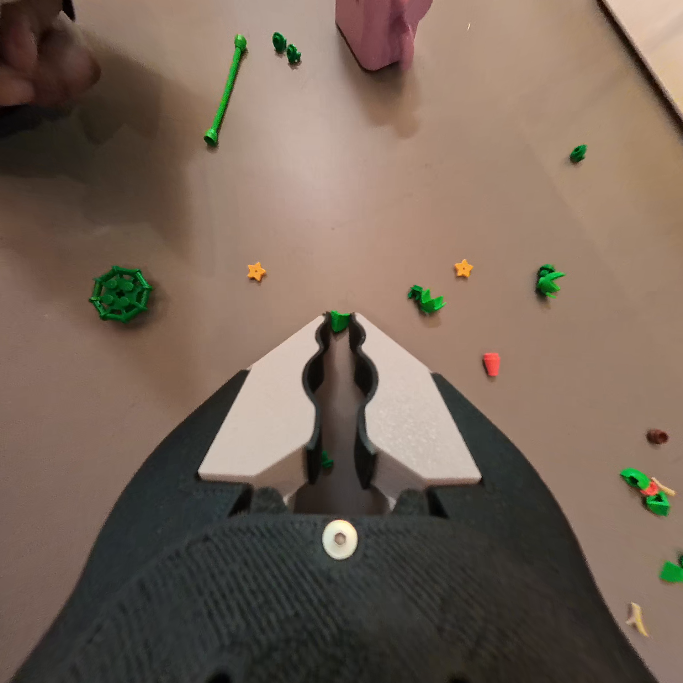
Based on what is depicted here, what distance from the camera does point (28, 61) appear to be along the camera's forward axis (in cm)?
10.9

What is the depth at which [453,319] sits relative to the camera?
16.1cm

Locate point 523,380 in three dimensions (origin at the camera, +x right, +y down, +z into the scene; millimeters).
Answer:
(100, 21, 158)

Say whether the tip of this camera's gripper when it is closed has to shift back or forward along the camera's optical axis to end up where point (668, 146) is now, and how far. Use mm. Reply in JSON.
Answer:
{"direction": "forward", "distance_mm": 25}

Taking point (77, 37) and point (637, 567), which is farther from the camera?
point (637, 567)

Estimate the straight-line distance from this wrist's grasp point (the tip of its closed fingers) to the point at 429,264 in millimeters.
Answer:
60

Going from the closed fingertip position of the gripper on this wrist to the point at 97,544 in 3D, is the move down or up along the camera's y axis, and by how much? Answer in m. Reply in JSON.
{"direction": "down", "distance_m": 0.051}

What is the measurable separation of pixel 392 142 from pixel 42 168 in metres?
0.200

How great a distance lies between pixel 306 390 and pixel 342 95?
0.186 metres

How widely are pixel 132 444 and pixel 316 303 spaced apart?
0.119m

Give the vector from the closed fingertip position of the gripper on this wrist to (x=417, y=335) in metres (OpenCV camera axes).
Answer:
(0.042, 0.011, 0.006)

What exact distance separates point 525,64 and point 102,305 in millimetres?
289

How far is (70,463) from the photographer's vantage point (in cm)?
14.3

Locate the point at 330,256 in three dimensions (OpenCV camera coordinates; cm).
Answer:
(-0.6, -4.8, 16.2)

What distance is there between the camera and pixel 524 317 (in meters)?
0.162

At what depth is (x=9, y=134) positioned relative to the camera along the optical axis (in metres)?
0.162

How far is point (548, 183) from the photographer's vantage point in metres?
0.172

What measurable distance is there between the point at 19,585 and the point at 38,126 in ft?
0.791

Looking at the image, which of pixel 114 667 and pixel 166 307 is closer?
pixel 114 667

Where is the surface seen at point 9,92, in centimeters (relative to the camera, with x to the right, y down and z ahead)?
(-12.7, -9.6, 11.0)

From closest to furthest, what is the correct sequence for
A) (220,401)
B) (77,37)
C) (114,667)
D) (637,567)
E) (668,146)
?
(114,667) → (220,401) → (77,37) → (637,567) → (668,146)

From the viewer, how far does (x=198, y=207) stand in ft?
0.533

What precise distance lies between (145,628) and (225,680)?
1.3 centimetres

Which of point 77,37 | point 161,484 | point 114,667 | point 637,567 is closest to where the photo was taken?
point 114,667

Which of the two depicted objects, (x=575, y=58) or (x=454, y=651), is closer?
(x=454, y=651)

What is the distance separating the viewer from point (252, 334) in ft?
0.509

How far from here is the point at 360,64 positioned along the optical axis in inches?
6.95
